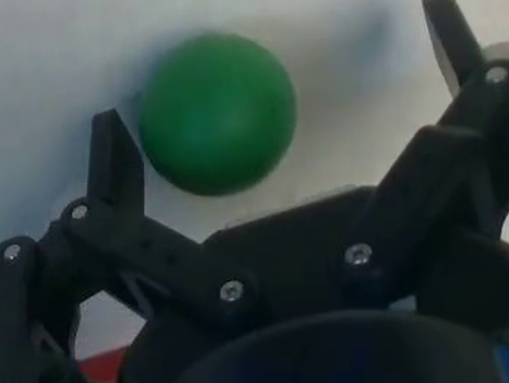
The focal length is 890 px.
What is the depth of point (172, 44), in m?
0.253
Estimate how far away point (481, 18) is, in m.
0.261
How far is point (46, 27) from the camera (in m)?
0.245
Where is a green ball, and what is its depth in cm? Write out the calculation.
Pixel: (218, 105)
Opposite edges: (176, 185), (260, 46)
Span in pixels = √((260 - 176)² + (185 - 46)²) = 162 px
Physical span ≈ 4.3 cm
Depth = focal length × physical span / span in pixels = 890 × 4.3 / 162 = 23.6 cm
